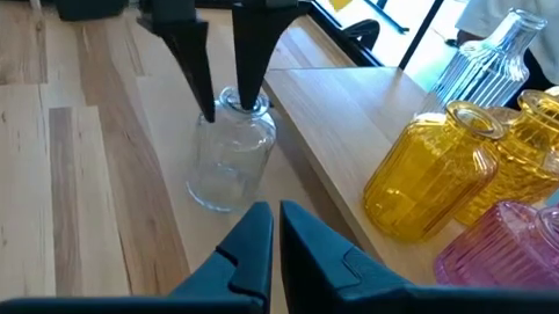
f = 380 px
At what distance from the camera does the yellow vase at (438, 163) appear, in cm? 23.1 cm.
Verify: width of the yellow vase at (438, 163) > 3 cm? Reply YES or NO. YES.
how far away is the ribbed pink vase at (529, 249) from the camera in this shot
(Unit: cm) 20.1 cm.
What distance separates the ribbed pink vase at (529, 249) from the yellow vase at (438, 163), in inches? 2.5 in.
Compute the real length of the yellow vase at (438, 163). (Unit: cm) 10.3 cm.
